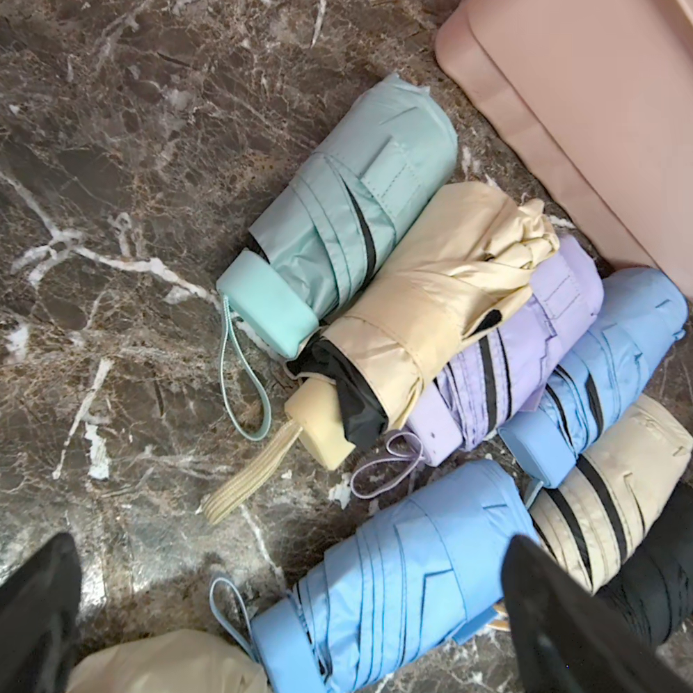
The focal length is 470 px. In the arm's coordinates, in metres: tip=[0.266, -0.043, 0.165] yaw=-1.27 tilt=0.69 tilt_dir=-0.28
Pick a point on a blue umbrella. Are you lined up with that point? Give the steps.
Blue umbrella: at (604, 372)
Spot straight below the gripper: (164, 430)
Gap right in the image ≈ 0.265 m
Gap up in the image ≈ 0.020 m
Image right, in the arm's axes = (cos(yaw), sin(yaw)) = (cos(-1.27), sin(-1.27)) = (0.296, -0.955)
Image up, in the arm's axes = (-sin(yaw), cos(yaw)) = (0.955, 0.296)
Move = gap right · image right + gap up · image up = 0.265 · (0.296, -0.955) + 0.020 · (0.955, 0.296) = (0.098, -0.247) m
Target = tip + move = (0.266, -0.043) + (0.098, -0.247) = (0.364, -0.290) m
Distance to move = √(0.098² + (-0.247)²) = 0.266 m
Lined up (within 0.02 m)? 0.266 ≥ 0.02, so no
